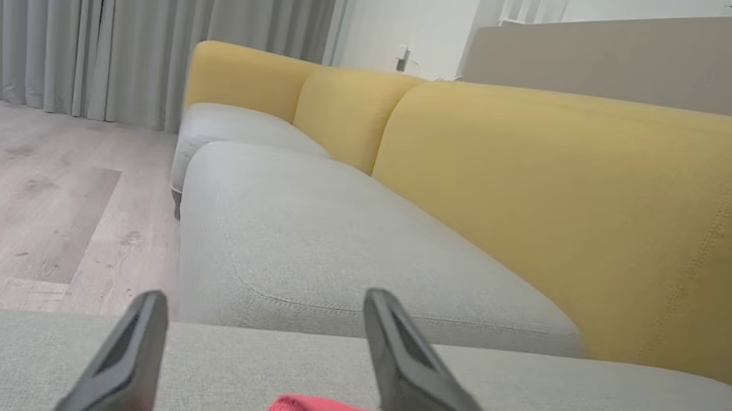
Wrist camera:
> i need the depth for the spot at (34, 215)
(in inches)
54.9
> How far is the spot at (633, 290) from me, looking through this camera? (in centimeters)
80.1
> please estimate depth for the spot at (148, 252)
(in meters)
1.365
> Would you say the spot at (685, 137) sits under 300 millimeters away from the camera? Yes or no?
No
